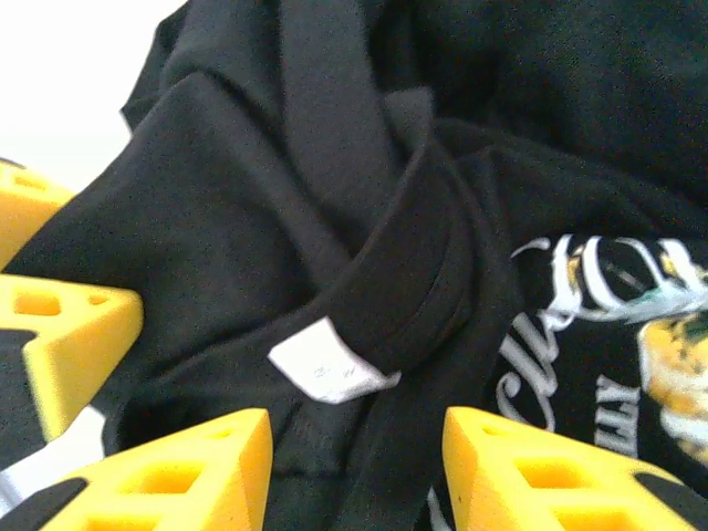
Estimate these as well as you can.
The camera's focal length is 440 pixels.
**How do I reposition the tool tip sideways and up or down so it's aimed at the t-shirt at (399, 137)?
Options: right 0.012 m / up 0.053 m | right 0.012 m / down 0.053 m**
right 0.012 m / up 0.053 m

**What's the range from the camera to the t-shirt at (399, 137)?
Options: 0.112 m | 0.055 m | 0.038 m | 0.079 m**
0.112 m

